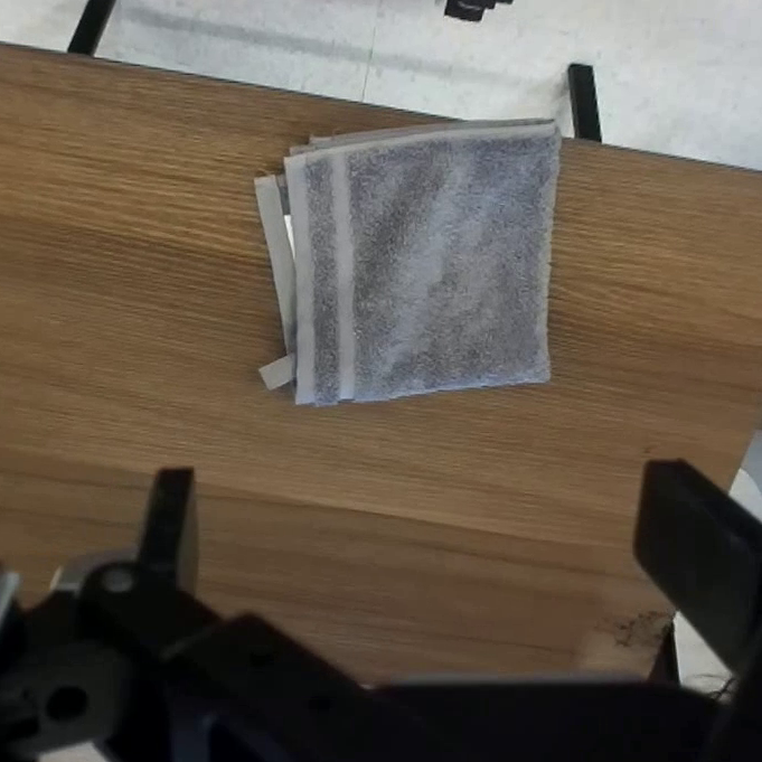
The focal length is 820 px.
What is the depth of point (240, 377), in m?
0.578
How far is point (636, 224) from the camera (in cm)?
52.2
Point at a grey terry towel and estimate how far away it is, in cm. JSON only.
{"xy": [420, 205], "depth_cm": 51.7}
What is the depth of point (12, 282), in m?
0.560
